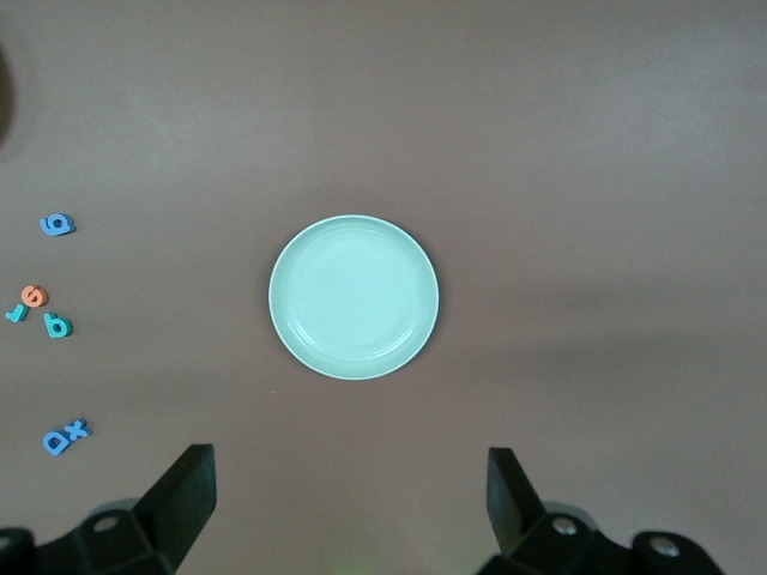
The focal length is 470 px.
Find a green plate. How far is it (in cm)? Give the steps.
Location: (352, 286)
Edge pixels: (269, 297), (438, 297)
Size in the image = 438 - 269 = 169 px
Actual size ~ 19.9 cm
Distance from the camera = focal length * actual size / size in the image = 470 * 19.9 / 169 = 55.3 cm
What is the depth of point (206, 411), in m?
0.60
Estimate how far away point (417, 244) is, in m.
0.53
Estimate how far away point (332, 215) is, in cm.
54.8
